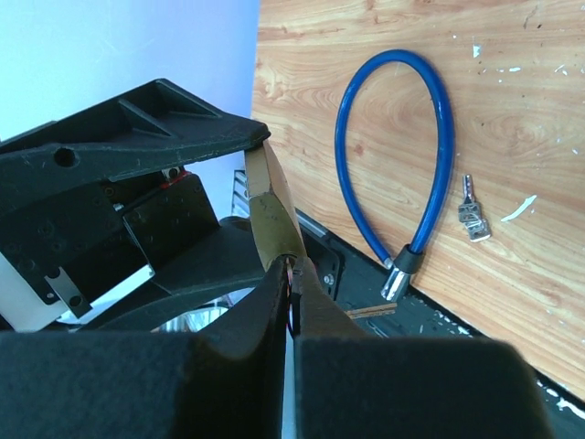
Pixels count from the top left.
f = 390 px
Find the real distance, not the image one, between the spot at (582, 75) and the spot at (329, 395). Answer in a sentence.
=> A straight line from the spot at (582, 75) to the spot at (329, 395) would be 0.306 metres long.
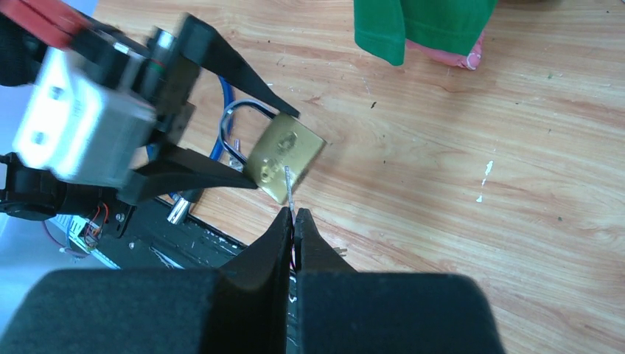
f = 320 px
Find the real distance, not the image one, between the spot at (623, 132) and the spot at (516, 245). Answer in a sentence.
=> A straight line from the spot at (623, 132) to the spot at (516, 245) would be 0.130 metres long.
